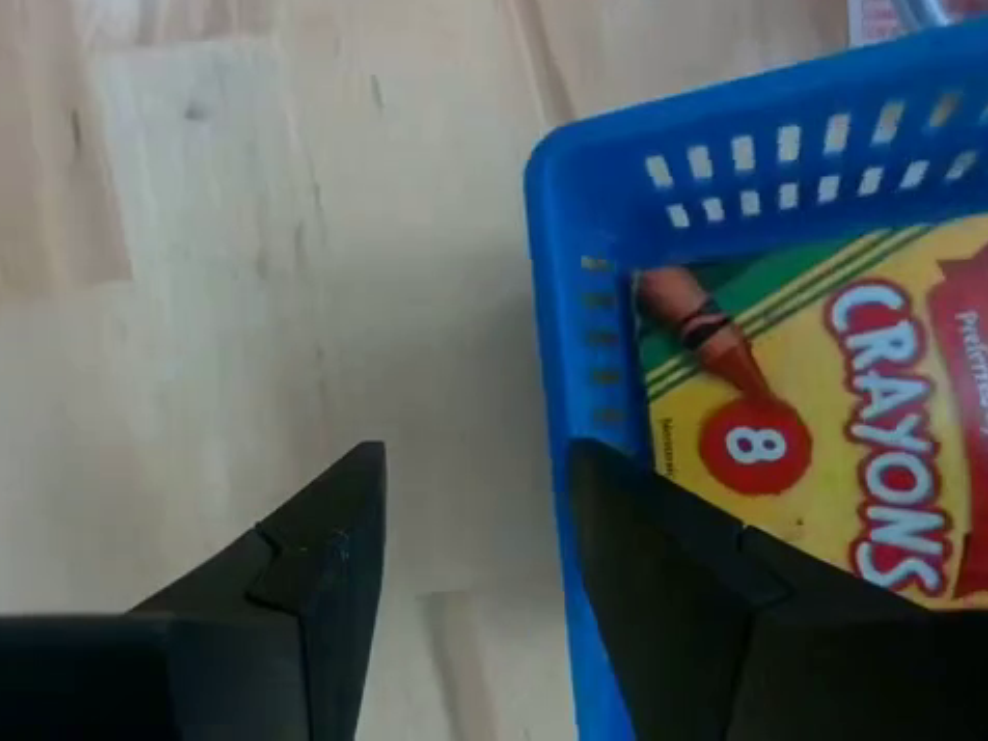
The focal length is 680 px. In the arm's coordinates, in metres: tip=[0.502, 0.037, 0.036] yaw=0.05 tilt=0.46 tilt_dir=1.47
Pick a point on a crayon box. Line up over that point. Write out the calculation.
Crayon box: at (866, 461)
Where the gripper would land: (464, 467)
Offset right in the image: about 0.061 m
Offset up in the image: about 0.003 m
Image right, in the arm's axes = (cos(yaw), sin(yaw)) = (cos(0.05), sin(0.05)) = (0.999, 0.050)
Image up, in the arm's axes = (-sin(yaw), cos(yaw)) = (-0.050, 0.999)
Move = offset right * image right + offset up * image up = 0.061 * (0.999, 0.050) + 0.003 * (-0.050, 0.999) = (0.061, 0.006) m
New position = tip + move = (0.502, 0.037) + (0.061, 0.006) = (0.563, 0.043) m
Length of the move = sqrt(0.061^2 + 0.006^2) = 0.061 m
Lined up to begin with (within 0.02 m)? 0.061 >= 0.02, so no
